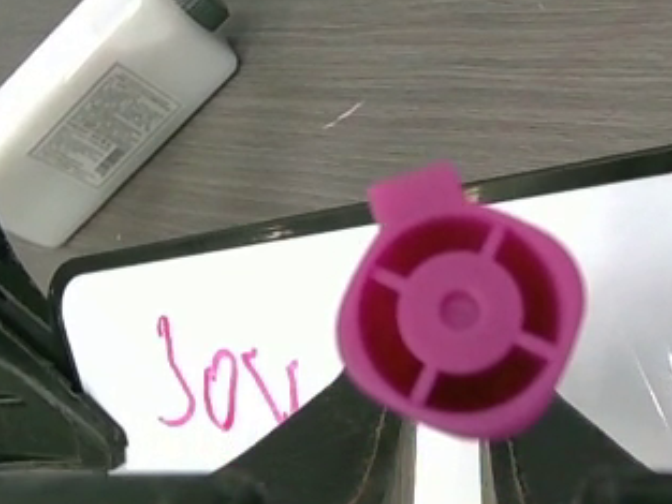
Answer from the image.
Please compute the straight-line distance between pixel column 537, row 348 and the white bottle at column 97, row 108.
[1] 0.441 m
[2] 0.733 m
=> 1
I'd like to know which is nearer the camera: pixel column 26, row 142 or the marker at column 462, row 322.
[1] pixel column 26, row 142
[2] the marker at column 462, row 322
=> 2
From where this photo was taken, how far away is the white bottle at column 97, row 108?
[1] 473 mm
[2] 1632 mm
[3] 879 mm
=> 1
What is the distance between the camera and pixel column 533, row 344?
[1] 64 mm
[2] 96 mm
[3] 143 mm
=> 1
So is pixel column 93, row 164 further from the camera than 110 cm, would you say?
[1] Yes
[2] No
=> 2
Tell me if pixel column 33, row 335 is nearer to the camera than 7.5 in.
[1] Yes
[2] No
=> 2
